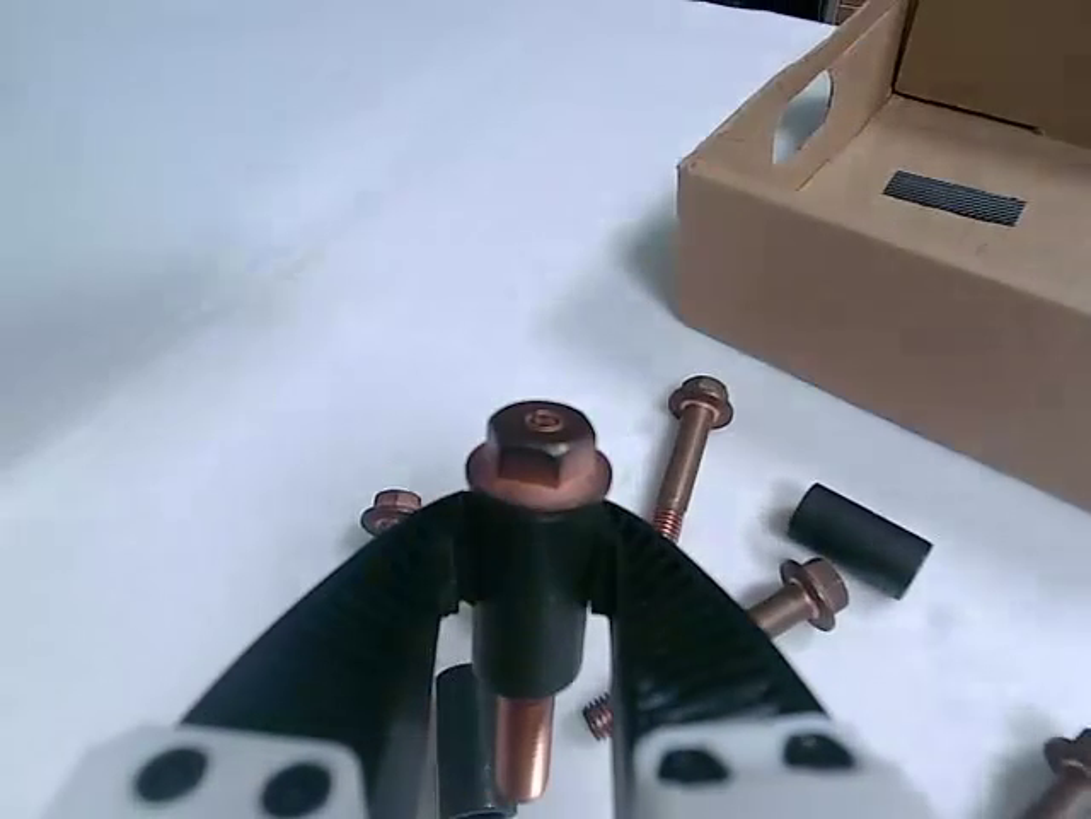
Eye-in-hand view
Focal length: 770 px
If a scanner swept across the photo starting from its right edge, which would it reach first, the held sleeve seen at (x=527, y=606) or the loose sleeves seen at (x=860, y=538)?
the loose sleeves
If the held bolt seen at (x=537, y=453) got shoved away from the loose sleeves seen at (x=860, y=538), would it move to the right from the camera's view?
no
Flicking between left and right images of a stereo camera here, which would appear to jump more: the loose sleeves seen at (x=860, y=538) or the held sleeve seen at (x=527, y=606)?
the held sleeve
Between the cardboard box seen at (x=817, y=290) and the image centre, which has the larger pixel x-coordinate, the centre or the object?
the object
